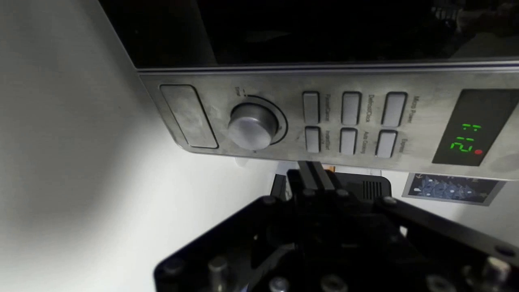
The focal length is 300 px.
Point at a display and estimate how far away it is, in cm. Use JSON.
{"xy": [485, 106], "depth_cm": 13.9}
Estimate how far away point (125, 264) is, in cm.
20.9
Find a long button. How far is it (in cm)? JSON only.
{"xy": [395, 98], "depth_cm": 14.7}
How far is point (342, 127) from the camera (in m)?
0.171
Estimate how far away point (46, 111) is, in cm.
14.6
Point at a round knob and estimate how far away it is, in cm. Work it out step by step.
Position in the image: (253, 124)
Opposite edges: (230, 120), (275, 134)
Span in pixels = √((275 - 230)² + (134 - 120)²) = 47 px
Real span ≈ 2.8 cm
Depth = focal length · real span / span in pixels = 300 · 2.8 / 47 = 17.9 cm
